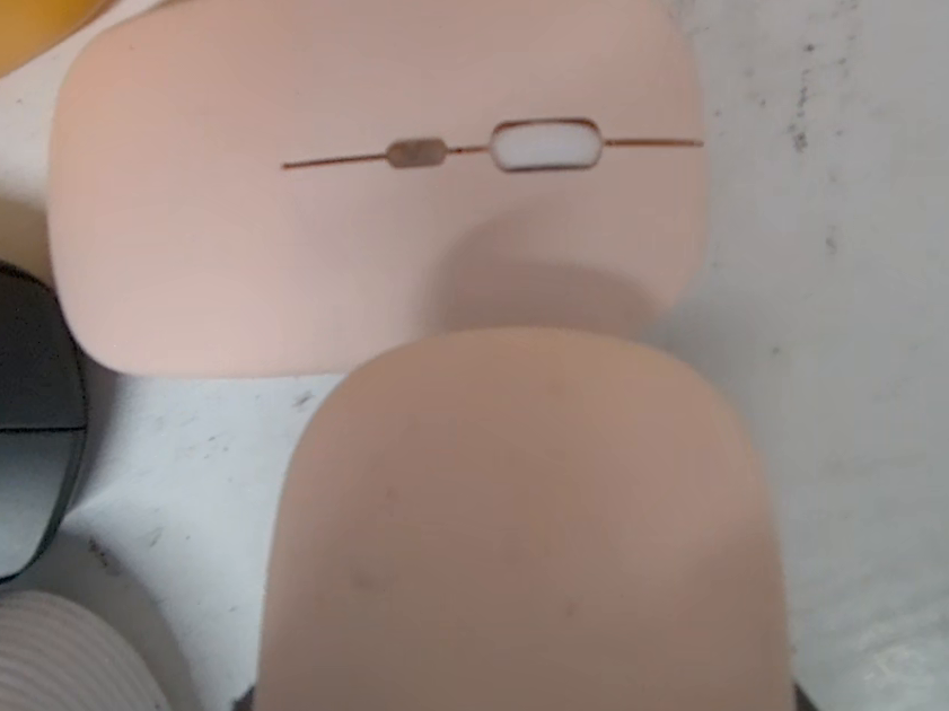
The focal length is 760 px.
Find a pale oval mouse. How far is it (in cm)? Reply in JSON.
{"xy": [383, 157], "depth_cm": 10.8}
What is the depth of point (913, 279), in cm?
12.0
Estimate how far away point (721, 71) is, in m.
0.126
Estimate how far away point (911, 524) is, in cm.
11.9
